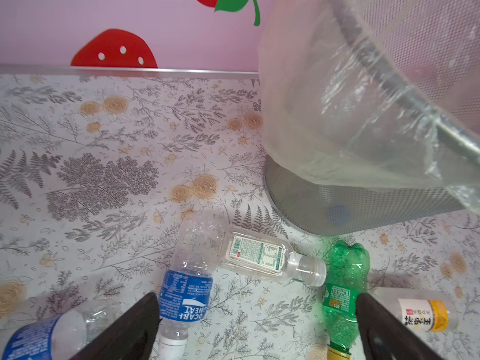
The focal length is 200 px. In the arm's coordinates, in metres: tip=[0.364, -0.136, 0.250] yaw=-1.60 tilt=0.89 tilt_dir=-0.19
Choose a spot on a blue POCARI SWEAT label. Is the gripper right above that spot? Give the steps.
Blue POCARI SWEAT label: pixel (184, 295)
Going straight down, the gripper lands at: (226, 290)
Error right in the image ≈ -0.054 m
Error up in the image ≈ -0.003 m
Image right, in the arm's axes = (cos(yaw), sin(yaw)) = (cos(-1.60), sin(-1.60)) = (-0.029, -1.000)
Image up, in the arm's axes = (-sin(yaw), cos(yaw)) = (1.000, -0.029)
Move = error right * image right + error up * image up = -0.054 * (-0.029, -1.000) + (-0.003) * (1.000, -0.029) = (-0.001, 0.054) m
Target = tip + move = (0.364, -0.136) + (-0.001, 0.054) = (0.363, -0.082) m
Distance to move = sqrt((-0.001)^2 + 0.054^2) = 0.054 m
Lined up (within 0.02 m)? 0.054 >= 0.02, so no
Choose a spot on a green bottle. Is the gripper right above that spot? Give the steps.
Green bottle: pixel (349, 260)
Going straight down, the gripper lands at: (226, 290)
Error right in the image ≈ 0.189 m
Error up in the image ≈ 0.040 m
Image right, in the arm's axes = (cos(yaw), sin(yaw)) = (cos(-1.60), sin(-1.60)) = (-0.029, -1.000)
Image up, in the arm's axes = (-sin(yaw), cos(yaw)) = (1.000, -0.029)
Move = error right * image right + error up * image up = 0.189 * (-0.029, -1.000) + 0.040 * (1.000, -0.029) = (0.035, -0.190) m
Target = tip + move = (0.364, -0.136) + (0.035, -0.190) = (0.399, -0.326) m
Distance to move = sqrt(0.035^2 + (-0.190)^2) = 0.193 m
Lined up (within 0.02 m)? 0.193 >= 0.02, so no
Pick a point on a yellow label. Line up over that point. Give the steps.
Yellow label: pixel (439, 308)
Going straight down, the gripper lands at: (226, 290)
Error right in the image ≈ 0.328 m
Error up in the image ≈ -0.025 m
Image right, in the arm's axes = (cos(yaw), sin(yaw)) = (cos(-1.60), sin(-1.60)) = (-0.029, -1.000)
Image up, in the arm's axes = (-sin(yaw), cos(yaw)) = (1.000, -0.029)
Move = error right * image right + error up * image up = 0.328 * (-0.029, -1.000) + (-0.025) * (1.000, -0.029) = (-0.035, -0.327) m
Target = tip + move = (0.364, -0.136) + (-0.035, -0.327) = (0.329, -0.463) m
Distance to move = sqrt((-0.035)^2 + (-0.327)^2) = 0.329 m
Already lined up (within 0.02 m)? 0.329 >= 0.02, so no
